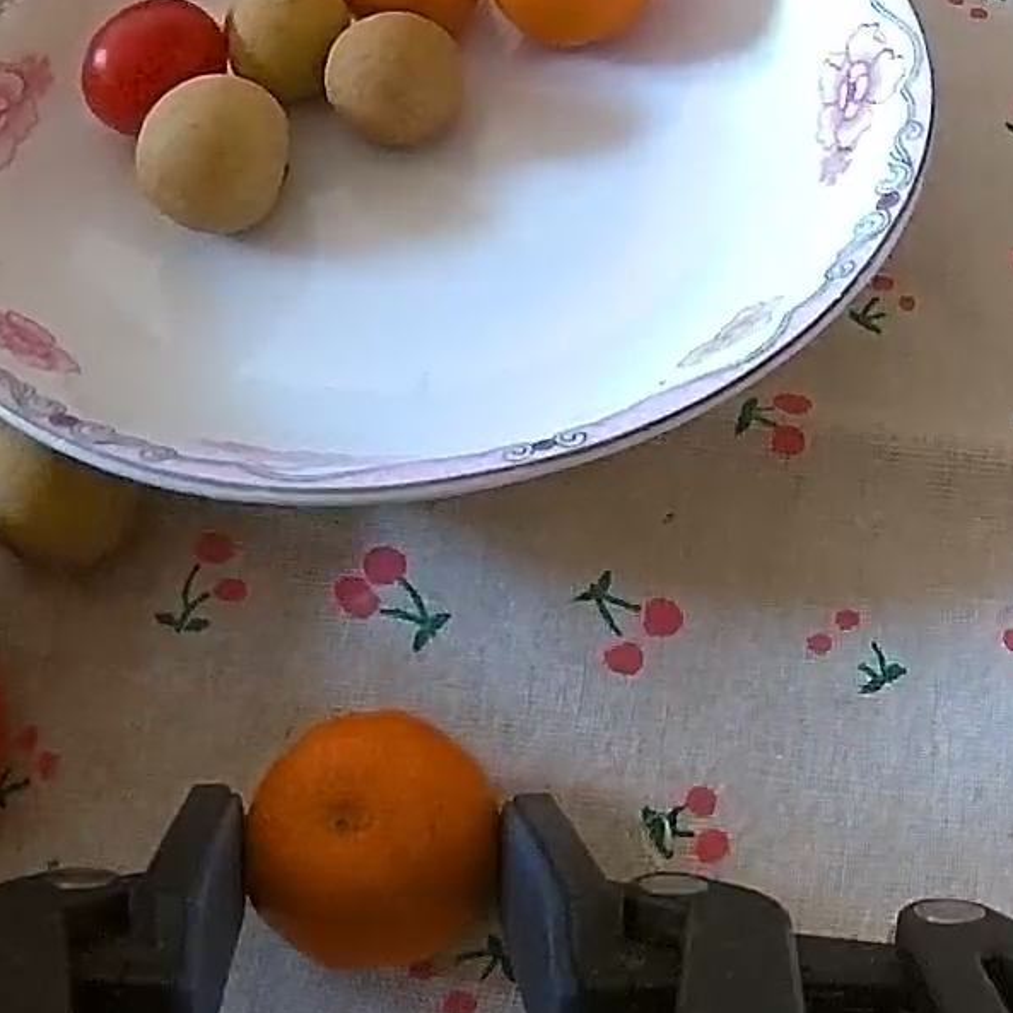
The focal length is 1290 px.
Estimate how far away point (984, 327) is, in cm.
19.7
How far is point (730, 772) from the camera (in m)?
0.171
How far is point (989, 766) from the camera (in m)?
0.163
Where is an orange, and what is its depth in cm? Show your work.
Position in the image: (374, 837)
Edge pixels: (372, 713), (372, 967)
Span in pixels = 967 - 713 = 254 px
Real span ≈ 2.9 cm
Depth = focal length × real span / span in pixels = 1290 × 2.9 / 254 = 14.7 cm
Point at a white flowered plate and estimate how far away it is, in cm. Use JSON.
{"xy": [651, 214], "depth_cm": 21.2}
